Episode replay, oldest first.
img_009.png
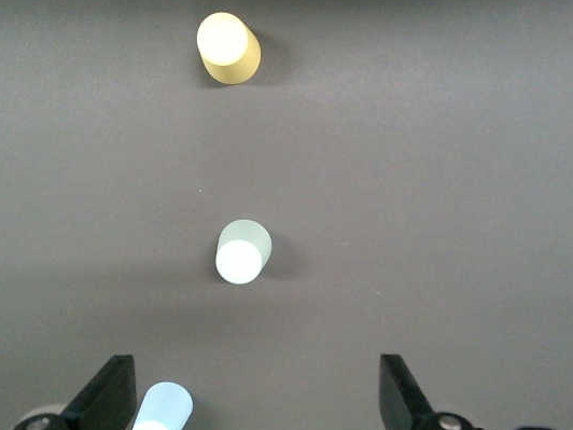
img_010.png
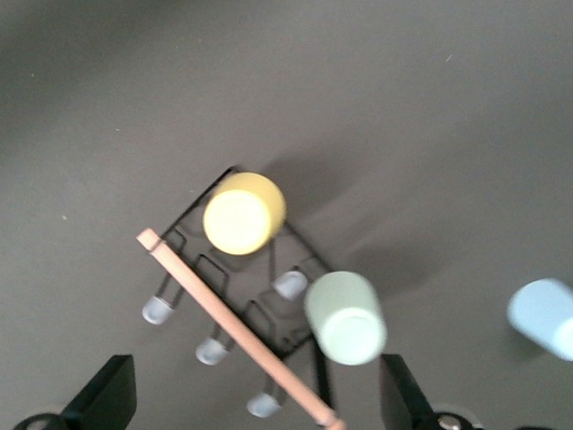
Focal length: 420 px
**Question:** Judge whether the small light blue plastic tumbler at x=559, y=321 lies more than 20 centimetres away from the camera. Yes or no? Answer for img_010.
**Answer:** Yes

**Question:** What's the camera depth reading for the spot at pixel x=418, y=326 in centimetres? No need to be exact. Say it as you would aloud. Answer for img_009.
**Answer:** Sixty-one centimetres

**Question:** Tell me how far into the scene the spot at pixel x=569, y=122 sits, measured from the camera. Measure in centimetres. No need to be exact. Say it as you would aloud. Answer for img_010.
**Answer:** Fifty centimetres

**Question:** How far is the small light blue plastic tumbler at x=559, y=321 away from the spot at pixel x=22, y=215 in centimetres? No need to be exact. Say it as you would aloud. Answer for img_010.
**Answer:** Sixty-four centimetres

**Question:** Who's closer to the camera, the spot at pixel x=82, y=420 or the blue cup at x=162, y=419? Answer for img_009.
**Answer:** The spot at pixel x=82, y=420

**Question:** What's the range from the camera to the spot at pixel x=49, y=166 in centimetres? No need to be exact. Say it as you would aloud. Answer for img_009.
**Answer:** Fifty-seven centimetres

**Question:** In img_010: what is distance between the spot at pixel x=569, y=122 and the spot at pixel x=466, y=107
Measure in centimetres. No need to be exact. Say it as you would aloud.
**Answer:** Twelve centimetres

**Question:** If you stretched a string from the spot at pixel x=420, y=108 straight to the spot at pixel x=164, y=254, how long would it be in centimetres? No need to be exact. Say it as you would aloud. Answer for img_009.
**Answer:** Forty-one centimetres

